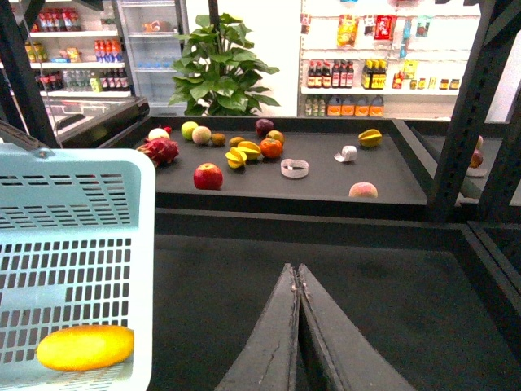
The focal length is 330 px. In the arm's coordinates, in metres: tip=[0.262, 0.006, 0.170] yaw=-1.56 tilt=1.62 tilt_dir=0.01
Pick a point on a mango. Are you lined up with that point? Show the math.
Mango: pixel (85, 348)
Going straight down, the gripper lands: below the picture
Offset right in the picture ≈ -0.236 m
Offset up in the picture ≈ 0.190 m
Picture right, in the arm's axes = (cos(yaw), sin(yaw)) = (cos(-1.56), sin(-1.56)) = (0.011, -1.000)
Picture up, in the arm's axes = (-sin(yaw), cos(yaw)) = (1.000, 0.011)
Move = offset right * picture right + offset up * picture up = -0.236 * (0.011, -1.000) + 0.190 * (1.000, 0.011) = (0.187, 0.238) m
Goal = tip + move = (0.262, 0.006) + (0.187, 0.238) = (0.449, 0.244) m
Length of the move = sqrt(0.187^2 + 0.238^2) = 0.303 m
Lined up (within 0.02 m)? 0.303 >= 0.02, so no
